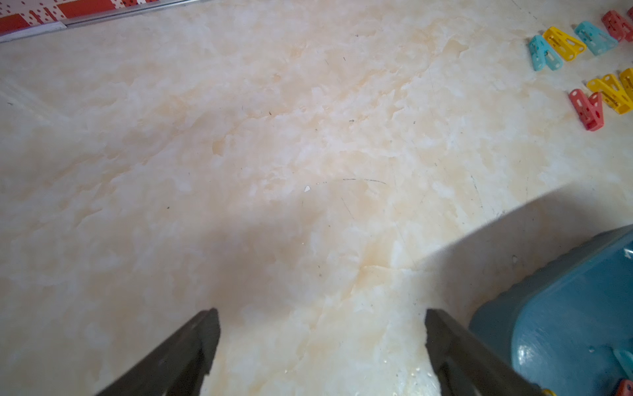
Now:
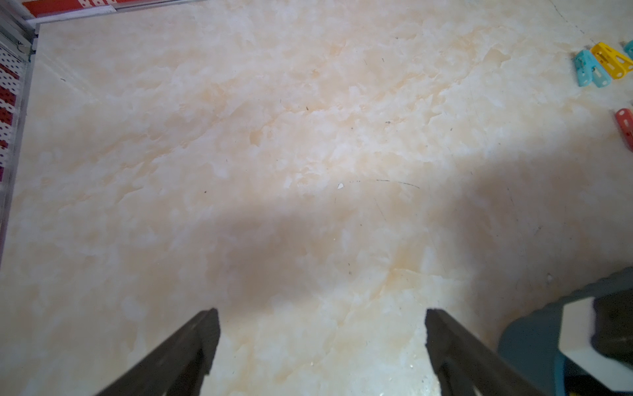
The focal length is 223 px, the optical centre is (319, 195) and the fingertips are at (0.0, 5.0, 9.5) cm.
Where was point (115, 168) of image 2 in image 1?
[71, 192]
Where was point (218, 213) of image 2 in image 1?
[183, 228]
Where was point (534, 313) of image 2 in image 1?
[501, 295]
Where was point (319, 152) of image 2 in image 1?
[284, 156]
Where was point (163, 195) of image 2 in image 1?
[123, 215]
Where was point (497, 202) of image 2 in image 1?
[462, 190]
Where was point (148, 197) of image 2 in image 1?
[108, 218]
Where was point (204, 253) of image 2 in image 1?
[170, 271]
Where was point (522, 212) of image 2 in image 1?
[486, 198]
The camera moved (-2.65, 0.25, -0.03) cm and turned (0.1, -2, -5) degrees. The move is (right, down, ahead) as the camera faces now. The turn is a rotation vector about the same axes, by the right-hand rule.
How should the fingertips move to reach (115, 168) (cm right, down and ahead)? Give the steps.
In image 1: (71, 192)
Lens distortion: small
Corrected for the turn = (71, 192) rotated by (-0.1, 2, 5) degrees = (89, 172)
Parallax in x = 89 - 115 = -26 px
Pixels from centre = 89 - 319 = -230 px
Depth = (focal length · move right - pixels from centre · move ahead) / parallax = (223 · (-2.65) - (-230) · (-0.03)) / (-26) = (-590.95 - 6.9) / (-26) = -597.85 / (-26) = 23.0 cm
Right of the camera ≈ -21.2 cm
Down from the camera ≈ -2.5 cm
Offset = (right, down, depth) - fingertips = (-21.2, -2.5, 23.0) - (0.0, 5.0, 9.5) = (-21.2, -7.5, 13.5) cm
Between the fingers? no
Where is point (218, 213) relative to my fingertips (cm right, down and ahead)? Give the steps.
In image 1: (183, 228)
Lens distortion: small
Corrected for the turn = (183, 228) rotated by (-0.1, 2, 5) degrees = (191, 216)
Parallax in x = 191 - 218 = -27 px
Pixels from centre = 191 - 319 = -128 px
Depth = (focal length · move right - pixels from centre · move ahead) / parallax = (223 · (-2.65) - (-128) · (-0.03)) / (-27) = (-590.95 - 3.84) / (-27) = -594.79 / (-27) = 22.0 cm
Right of the camera = (x - centre x) · depth / focal length = (218 - 319) · 22.0 / 223 = -10.0 cm
Down from the camera = (y - centre y) · depth / focal length = (213 - 195) · 22.0 / 223 = 1.8 cm
Offset = (right, down, depth) - fingertips = (-10.0, 1.8, 22.0) - (0.0, 5.0, 9.5) = (-10.0, -3.2, 12.5) cm
Between the fingers? no
